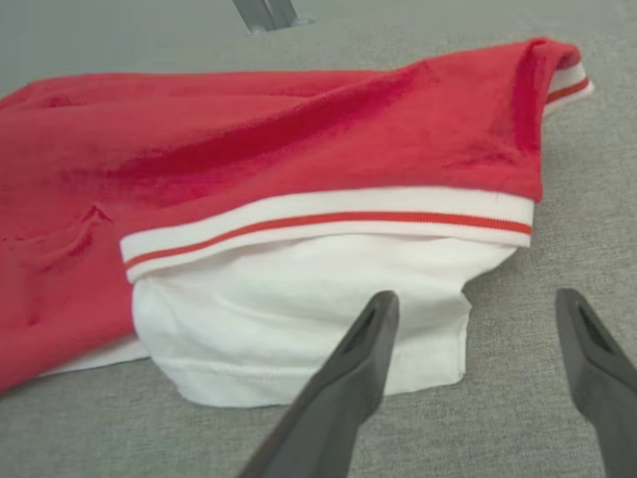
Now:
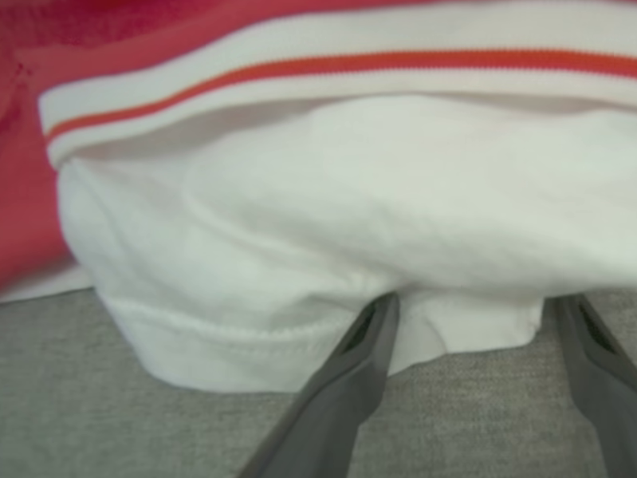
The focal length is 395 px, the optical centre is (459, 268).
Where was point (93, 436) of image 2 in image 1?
[137, 463]
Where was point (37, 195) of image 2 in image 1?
[108, 295]
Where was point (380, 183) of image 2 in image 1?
[343, 292]
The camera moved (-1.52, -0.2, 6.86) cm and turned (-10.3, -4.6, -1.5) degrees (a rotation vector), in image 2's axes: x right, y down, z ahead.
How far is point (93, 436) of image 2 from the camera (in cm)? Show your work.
In image 1: (137, 463)
Lens distortion: too large to triangulate
Estimated depth: about 10.7 cm
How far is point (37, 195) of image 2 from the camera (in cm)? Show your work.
In image 1: (108, 295)
Lens distortion: too large to triangulate
Estimated depth: about 11.2 cm
